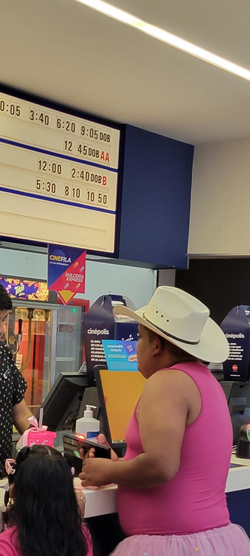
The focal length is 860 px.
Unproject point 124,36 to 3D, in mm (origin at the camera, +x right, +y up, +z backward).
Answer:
(-3, 1128, -4255)

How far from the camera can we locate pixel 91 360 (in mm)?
3130

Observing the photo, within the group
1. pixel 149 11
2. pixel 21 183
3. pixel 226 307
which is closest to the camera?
pixel 149 11

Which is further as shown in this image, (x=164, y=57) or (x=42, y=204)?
(x=42, y=204)

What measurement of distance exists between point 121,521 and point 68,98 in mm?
3437

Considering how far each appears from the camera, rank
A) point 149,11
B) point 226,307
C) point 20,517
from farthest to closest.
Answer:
point 226,307 → point 149,11 → point 20,517

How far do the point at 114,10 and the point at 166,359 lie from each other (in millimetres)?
1993

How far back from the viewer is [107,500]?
259cm

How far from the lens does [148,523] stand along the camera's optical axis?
248cm

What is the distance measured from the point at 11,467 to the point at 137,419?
423 mm

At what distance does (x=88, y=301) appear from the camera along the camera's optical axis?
6208mm

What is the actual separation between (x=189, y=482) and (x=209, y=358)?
1.20 feet

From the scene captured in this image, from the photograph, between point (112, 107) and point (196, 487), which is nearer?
point (196, 487)

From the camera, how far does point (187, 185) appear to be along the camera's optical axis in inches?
260

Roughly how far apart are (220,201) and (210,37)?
2341mm

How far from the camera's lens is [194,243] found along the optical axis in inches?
259

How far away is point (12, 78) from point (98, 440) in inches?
115

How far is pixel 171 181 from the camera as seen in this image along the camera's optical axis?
21.2ft

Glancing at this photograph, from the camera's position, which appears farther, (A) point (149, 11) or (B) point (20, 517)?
(A) point (149, 11)

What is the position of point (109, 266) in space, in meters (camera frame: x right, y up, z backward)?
(-0.13, 0.08, -7.06)

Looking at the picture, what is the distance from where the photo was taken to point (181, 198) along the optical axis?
21.6ft

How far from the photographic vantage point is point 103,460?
2.48 meters

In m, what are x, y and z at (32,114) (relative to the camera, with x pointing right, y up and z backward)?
(-0.56, 0.97, -5.35)
